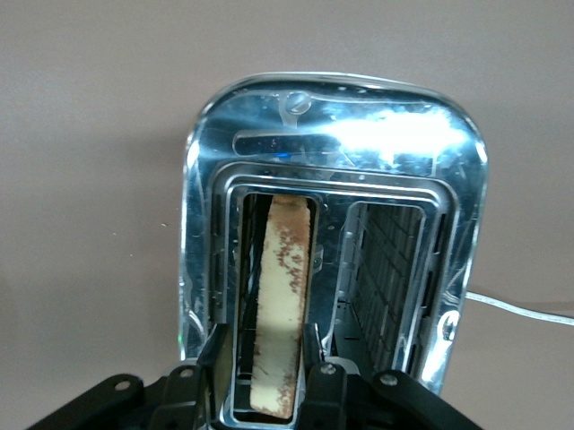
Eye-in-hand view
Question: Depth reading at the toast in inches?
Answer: 5.8 inches

